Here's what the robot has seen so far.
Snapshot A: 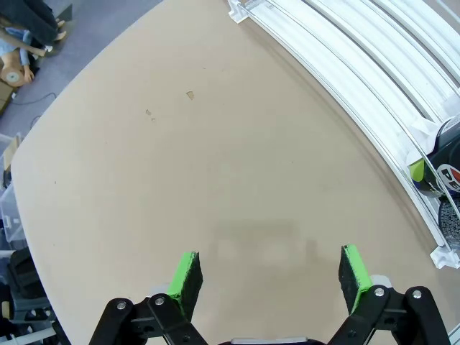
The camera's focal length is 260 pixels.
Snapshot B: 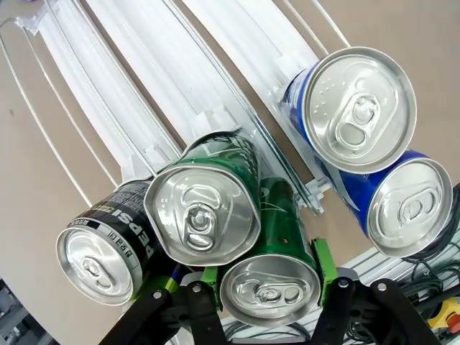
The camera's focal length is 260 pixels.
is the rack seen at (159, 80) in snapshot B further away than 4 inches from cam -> yep
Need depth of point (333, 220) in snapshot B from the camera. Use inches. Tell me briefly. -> 10.0 inches, roughly.
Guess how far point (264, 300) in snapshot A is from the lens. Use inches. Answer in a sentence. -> I'd say 9.3 inches.
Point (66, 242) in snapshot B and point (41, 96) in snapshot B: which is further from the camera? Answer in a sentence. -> Point (41, 96) in snapshot B sits farther back.
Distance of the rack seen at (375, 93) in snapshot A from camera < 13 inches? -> yep
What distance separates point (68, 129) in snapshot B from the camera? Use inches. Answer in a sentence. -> The depth is 10.3 inches.
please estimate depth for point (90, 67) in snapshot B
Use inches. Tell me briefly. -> Somewhere near 9.1 inches.
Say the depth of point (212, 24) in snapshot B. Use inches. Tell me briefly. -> Roughly 8.2 inches from the viewpoint.
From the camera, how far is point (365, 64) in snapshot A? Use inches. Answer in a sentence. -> I'd say 9.3 inches.
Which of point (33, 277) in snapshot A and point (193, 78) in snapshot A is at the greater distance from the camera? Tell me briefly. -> Point (33, 277) in snapshot A, by depth.
